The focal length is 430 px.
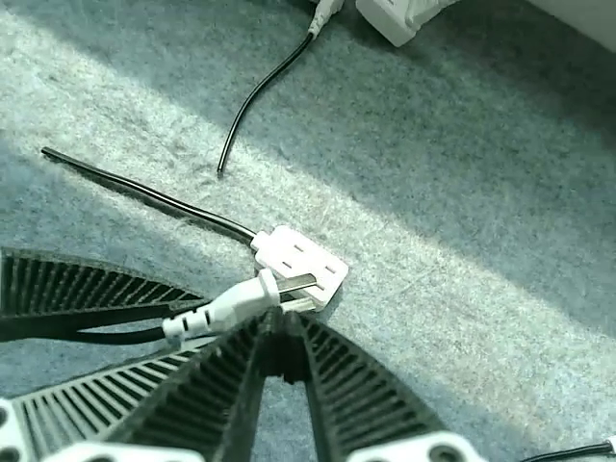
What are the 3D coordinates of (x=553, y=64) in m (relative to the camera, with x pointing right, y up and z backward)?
(0.196, 0.141, -0.363)

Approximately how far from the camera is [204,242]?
244 mm

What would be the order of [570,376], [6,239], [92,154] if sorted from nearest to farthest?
1. [6,239]
2. [92,154]
3. [570,376]

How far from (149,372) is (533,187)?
290mm

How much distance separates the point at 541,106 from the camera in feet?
1.13

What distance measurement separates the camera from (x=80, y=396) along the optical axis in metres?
0.12

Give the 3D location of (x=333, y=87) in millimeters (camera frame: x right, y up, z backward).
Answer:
(10, 102, -303)

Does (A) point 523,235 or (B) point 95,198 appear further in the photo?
(A) point 523,235

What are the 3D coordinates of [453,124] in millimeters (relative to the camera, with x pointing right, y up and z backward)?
(99, 79, -318)

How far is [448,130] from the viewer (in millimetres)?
315

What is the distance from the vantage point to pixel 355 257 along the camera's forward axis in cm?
26.7

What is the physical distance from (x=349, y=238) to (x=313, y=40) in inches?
5.83

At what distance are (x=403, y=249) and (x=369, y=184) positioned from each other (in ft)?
0.16

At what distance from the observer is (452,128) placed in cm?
31.7

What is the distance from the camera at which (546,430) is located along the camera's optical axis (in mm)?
262

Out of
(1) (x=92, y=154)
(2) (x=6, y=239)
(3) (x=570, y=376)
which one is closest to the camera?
(2) (x=6, y=239)

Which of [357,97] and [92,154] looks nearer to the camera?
[92,154]

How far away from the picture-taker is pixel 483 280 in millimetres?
284

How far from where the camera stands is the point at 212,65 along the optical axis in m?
0.28

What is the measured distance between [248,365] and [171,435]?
0.078 ft

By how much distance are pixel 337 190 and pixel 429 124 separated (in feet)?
0.30

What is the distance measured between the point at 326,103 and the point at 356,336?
0.513 ft
